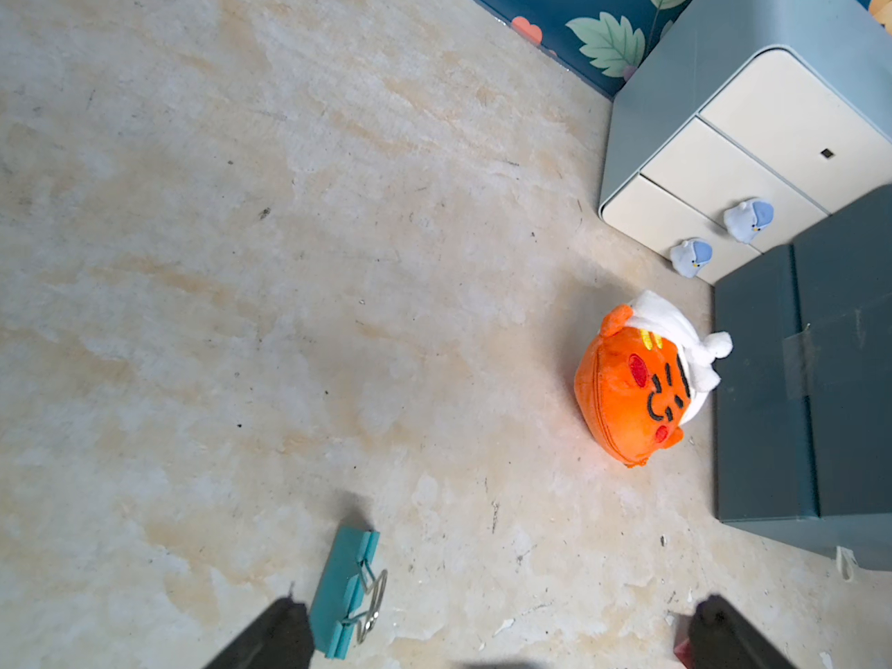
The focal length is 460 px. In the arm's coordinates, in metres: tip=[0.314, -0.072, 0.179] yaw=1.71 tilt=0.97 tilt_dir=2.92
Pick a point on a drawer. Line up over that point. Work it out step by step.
Drawer: at (703, 170)
Spot straight below the gripper: (366, 593)
Offset right in the picture ≈ 0.192 m
Offset up in the picture ≈ 0.257 m
Picture right, in the arm's axes = (cos(yaw), sin(yaw)) = (cos(1.71), sin(1.71)) = (-0.139, 0.990)
Picture up, in the arm's axes = (-sin(yaw), cos(yaw)) = (-0.990, -0.139)
Move = offset right · picture right + offset up · picture up = 0.192 · (-0.139, 0.990) + 0.257 · (-0.990, -0.139) = (-0.281, 0.154) m
Target = tip + move = (0.314, -0.072) + (-0.281, 0.154) = (0.033, 0.082) m
Distance to move = √((-0.281)² + 0.154²) = 0.320 m
Lined up already (within 0.02 m)? 0.320 ≥ 0.02, so no
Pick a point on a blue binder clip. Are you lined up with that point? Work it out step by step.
Blue binder clip: at (352, 582)
Spot straight below the gripper: (366, 593)
Offset right in the picture ≈ -0.006 m
Offset up in the picture ≈ 0.005 m
Picture right, in the arm's axes = (cos(yaw), sin(yaw)) = (cos(1.71), sin(1.71)) = (-0.139, 0.990)
Picture up, in the arm's axes = (-sin(yaw), cos(yaw)) = (-0.990, -0.139)
Move = offset right · picture right + offset up · picture up = -0.006 · (-0.139, 0.990) + 0.005 · (-0.990, -0.139) = (-0.004, -0.007) m
Target = tip + move = (0.314, -0.072) + (-0.004, -0.007) = (0.310, -0.079) m
Distance to move = √((-0.004)² + (-0.007)²) = 0.008 m
Lined up (within 0.02 m)? 0.008 < 0.02, so yes
